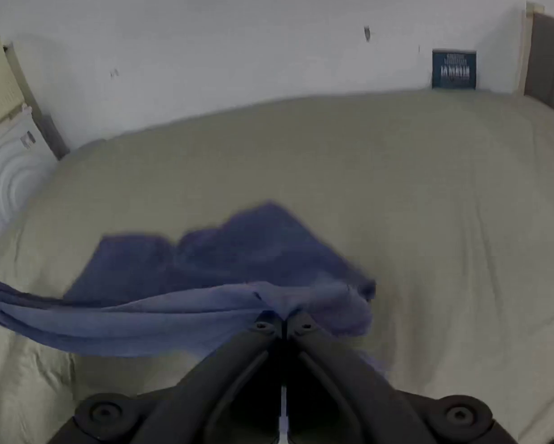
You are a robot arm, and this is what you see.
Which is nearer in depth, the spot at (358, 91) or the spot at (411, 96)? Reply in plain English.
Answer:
The spot at (411, 96) is closest.
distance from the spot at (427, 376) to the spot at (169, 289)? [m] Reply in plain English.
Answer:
About 0.33 meters, straight-line.
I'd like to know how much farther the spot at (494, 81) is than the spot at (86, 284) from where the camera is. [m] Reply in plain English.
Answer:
0.23 meters.
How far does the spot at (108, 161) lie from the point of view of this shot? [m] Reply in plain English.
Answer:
0.75 meters from the camera.
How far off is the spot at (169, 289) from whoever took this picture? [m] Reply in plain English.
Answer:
The camera is 0.33 meters from the spot at (169, 289).
